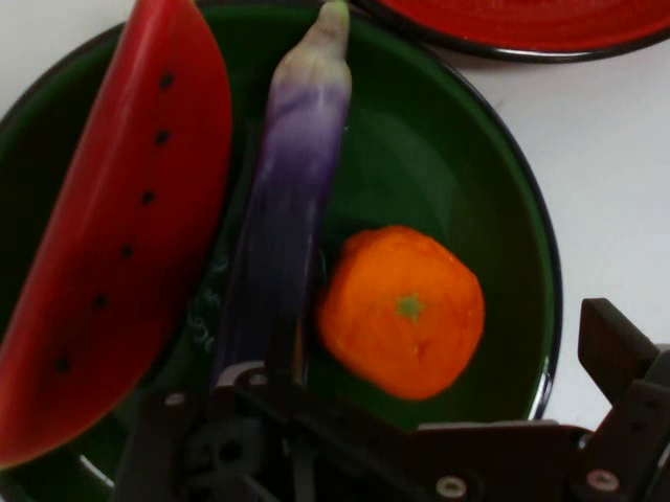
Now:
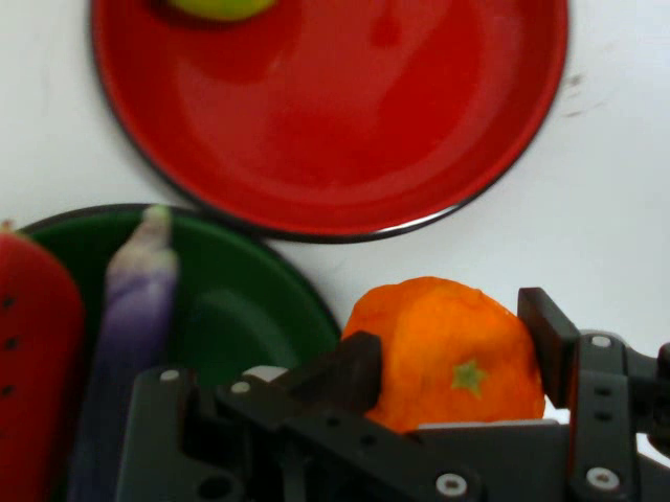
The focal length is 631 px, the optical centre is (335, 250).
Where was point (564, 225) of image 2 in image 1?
out of view
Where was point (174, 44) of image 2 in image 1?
out of view
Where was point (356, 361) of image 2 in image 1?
moved
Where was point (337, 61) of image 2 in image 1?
out of view
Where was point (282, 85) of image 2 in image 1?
out of view
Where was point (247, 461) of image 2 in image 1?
on the gripper
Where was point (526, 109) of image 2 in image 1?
out of view
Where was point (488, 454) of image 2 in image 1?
on the gripper
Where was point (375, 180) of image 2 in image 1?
out of view
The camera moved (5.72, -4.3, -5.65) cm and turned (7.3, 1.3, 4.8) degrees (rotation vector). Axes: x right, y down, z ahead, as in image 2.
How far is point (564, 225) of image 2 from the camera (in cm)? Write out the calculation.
In image 1: out of view, so can't triangulate
Estimated depth ≈ 32.3 cm
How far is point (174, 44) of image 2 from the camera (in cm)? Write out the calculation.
In image 1: out of view, so can't triangulate
Estimated depth ≈ 31.7 cm
